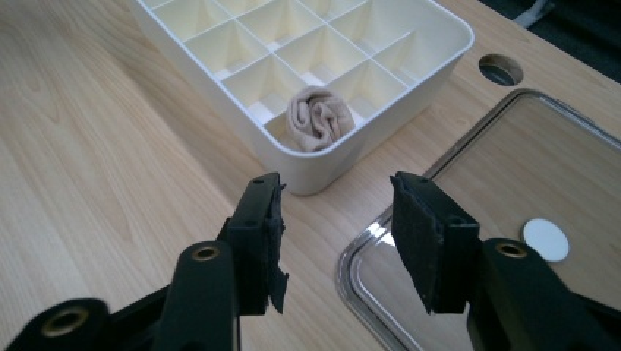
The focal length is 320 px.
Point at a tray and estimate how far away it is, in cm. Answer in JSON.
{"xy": [530, 167], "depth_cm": 29.1}
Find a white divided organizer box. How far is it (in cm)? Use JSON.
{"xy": [380, 73], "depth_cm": 28.0}
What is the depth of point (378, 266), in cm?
24.3
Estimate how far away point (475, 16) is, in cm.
39.2
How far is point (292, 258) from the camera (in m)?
0.242
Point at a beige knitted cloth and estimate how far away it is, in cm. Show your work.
Location: (320, 120)
Opposite edges: (291, 135), (341, 99)
Apparent size = sqrt((341 - 291)**2 + (135 - 99)**2) = 62 px
Real size ~ 5.0 cm
Depth = focal length * real size / apparent size = 320 * 5.0 / 62 = 25.8 cm
